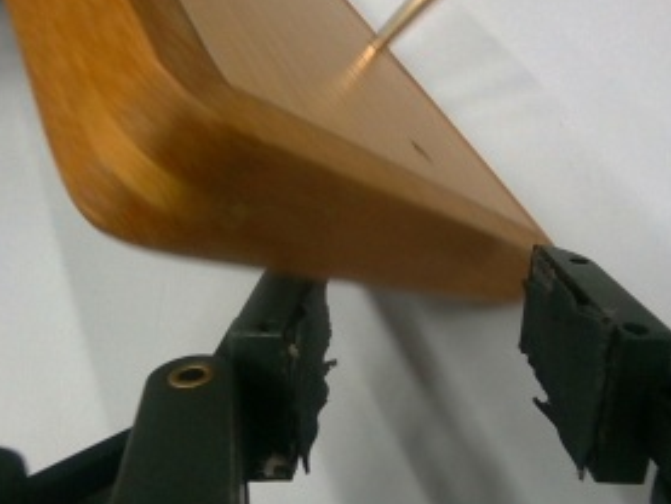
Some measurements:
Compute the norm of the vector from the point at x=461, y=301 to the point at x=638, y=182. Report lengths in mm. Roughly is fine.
69 millimetres
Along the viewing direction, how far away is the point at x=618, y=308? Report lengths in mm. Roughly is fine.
72 millimetres
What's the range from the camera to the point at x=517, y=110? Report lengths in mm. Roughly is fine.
180 millimetres
